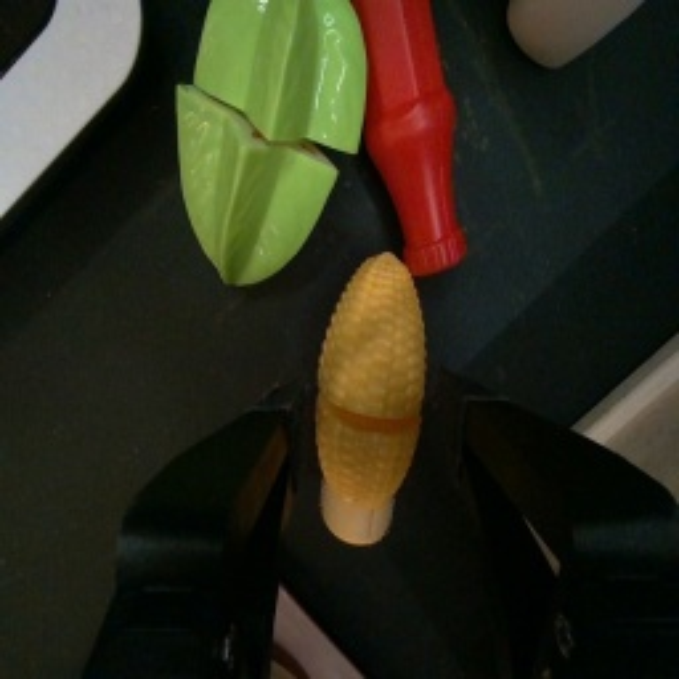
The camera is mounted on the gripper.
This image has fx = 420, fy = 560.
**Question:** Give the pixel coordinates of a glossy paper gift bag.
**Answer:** No glossy paper gift bag in view, so I can't say.

